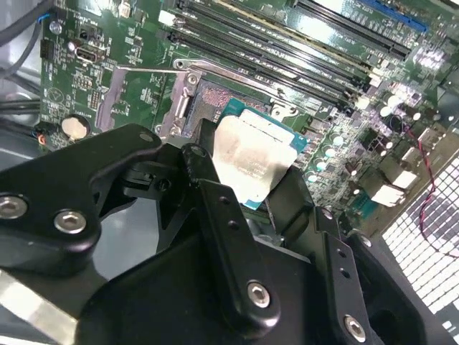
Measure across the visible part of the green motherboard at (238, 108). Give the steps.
True span: about 32.2 cm
Endpoints: (41, 108), (440, 108)
Span in the image = 440 - 41 = 399 px
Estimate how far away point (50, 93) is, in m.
0.222
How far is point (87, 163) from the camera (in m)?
0.082
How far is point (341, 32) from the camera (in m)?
0.195
